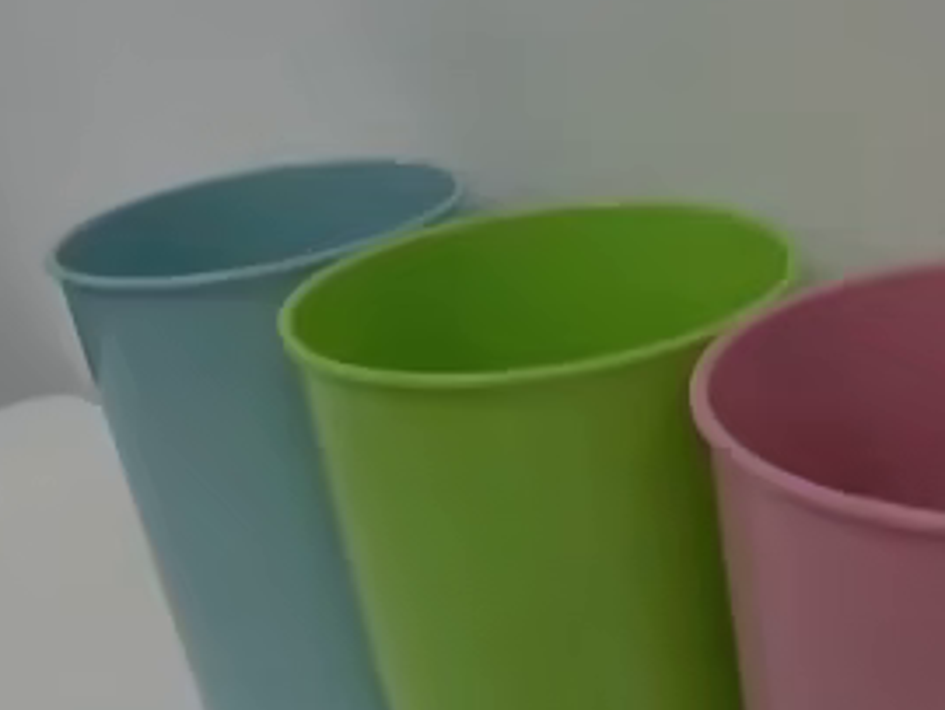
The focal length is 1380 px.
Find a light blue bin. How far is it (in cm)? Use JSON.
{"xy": [176, 327], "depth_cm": 48.7}
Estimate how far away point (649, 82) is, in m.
0.51
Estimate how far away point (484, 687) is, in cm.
42.2
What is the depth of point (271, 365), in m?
0.49
